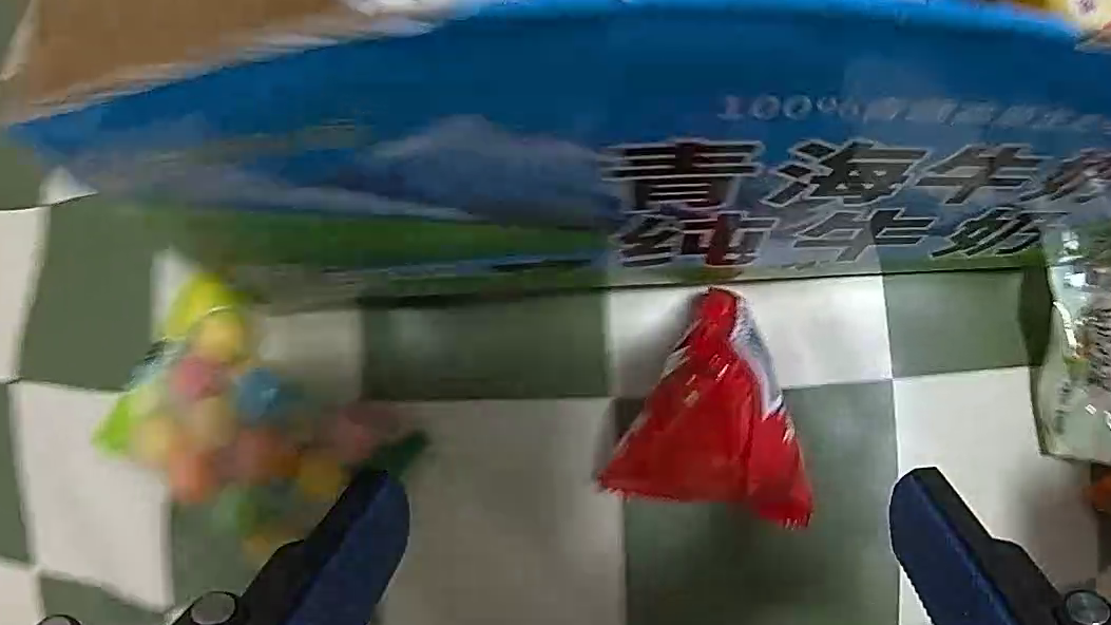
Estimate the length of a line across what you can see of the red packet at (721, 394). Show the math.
Physical size ≈ 5.1 cm
Edges: (702, 503), (740, 297)
Size in pixels = √((740 - 702)² + (503 - 297)²) = 209 px
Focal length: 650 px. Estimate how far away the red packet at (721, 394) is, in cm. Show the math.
Distance = focal length · physical size / size in pixels = 650 · 5.1 / 209 = 15.9 cm
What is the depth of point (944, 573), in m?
0.09
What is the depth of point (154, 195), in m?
0.10
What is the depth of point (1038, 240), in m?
0.14
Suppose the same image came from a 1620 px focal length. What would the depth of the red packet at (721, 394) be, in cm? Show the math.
Distance = focal length · physical size / size in pixels = 1620 · 5.1 / 209 = 39.5 cm
